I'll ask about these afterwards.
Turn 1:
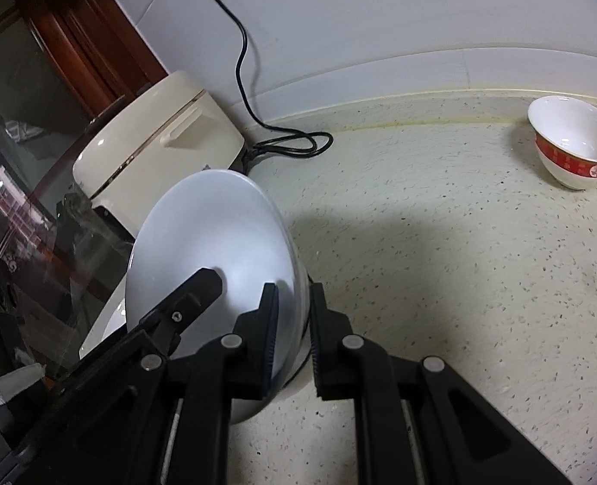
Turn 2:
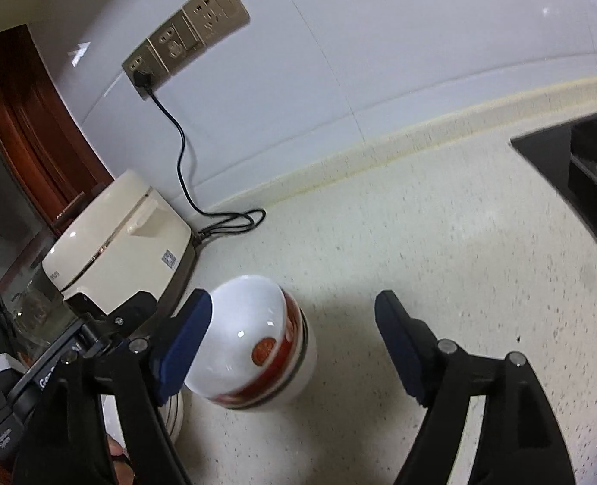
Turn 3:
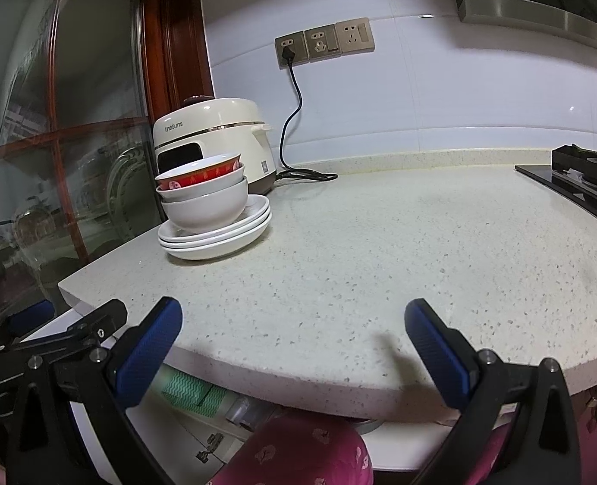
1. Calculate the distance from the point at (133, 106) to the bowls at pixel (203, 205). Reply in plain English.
Taking depth into account, the point at (133, 106) and the bowls at pixel (203, 205) are 56.4 cm apart.
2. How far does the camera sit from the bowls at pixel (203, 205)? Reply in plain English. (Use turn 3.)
Looking through the camera, the bowls at pixel (203, 205) is about 27.8 cm away.
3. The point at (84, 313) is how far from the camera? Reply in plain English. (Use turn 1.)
The point at (84, 313) appears at a camera distance of 50.9 cm.
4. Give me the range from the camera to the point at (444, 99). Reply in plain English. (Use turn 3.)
The point at (444, 99) lies at roughly 48.1 cm from the camera.
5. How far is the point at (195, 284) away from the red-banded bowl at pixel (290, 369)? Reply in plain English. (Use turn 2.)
The distance from the point at (195, 284) to the red-banded bowl at pixel (290, 369) is 31.3 cm.
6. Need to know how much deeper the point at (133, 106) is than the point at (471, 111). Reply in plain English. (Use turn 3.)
From the viewpoint, the point at (133, 106) is farther than the point at (471, 111) by approximately 9.9 cm.
